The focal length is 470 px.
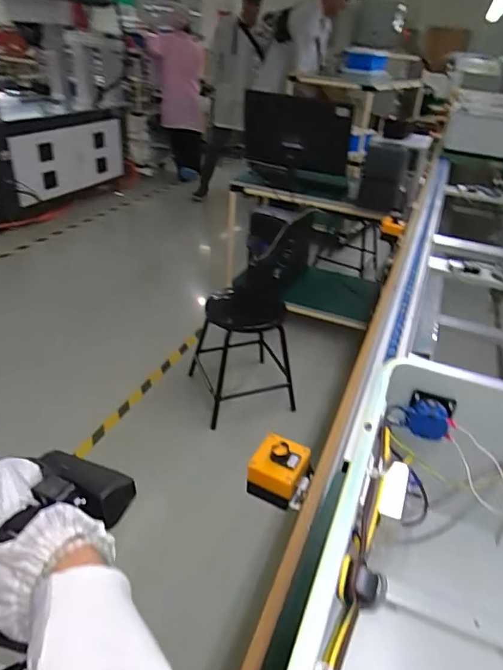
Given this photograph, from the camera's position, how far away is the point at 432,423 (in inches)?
20.04

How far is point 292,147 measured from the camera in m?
2.160

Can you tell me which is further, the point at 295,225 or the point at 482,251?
the point at 295,225

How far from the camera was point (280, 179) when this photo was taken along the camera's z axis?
2328 mm

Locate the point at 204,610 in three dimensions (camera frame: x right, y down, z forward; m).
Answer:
(-0.154, 0.922, 1.595)

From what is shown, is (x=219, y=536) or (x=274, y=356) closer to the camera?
(x=219, y=536)

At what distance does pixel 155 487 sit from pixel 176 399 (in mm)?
361

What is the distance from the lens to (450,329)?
1997 millimetres

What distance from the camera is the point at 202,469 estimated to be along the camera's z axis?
6.103 ft

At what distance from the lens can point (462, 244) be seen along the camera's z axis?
1.817 m

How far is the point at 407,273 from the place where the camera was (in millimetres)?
1282

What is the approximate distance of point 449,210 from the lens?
252.5cm

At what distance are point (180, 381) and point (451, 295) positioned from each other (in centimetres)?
132.1

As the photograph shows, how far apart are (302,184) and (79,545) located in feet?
7.143

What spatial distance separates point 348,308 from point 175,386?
94.5 centimetres

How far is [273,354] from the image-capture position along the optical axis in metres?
2.129

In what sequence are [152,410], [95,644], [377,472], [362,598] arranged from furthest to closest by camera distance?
[152,410] > [377,472] > [362,598] > [95,644]

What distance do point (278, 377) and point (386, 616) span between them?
64.24 inches

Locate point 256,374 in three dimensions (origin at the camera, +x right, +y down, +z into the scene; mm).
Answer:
(24, 180, 2141)

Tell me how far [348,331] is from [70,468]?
79.41 inches

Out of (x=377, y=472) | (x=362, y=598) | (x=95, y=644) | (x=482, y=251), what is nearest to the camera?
(x=95, y=644)

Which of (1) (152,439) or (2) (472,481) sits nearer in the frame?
(2) (472,481)

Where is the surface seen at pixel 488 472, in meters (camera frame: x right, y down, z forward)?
(0.255, 0.148, 0.494)
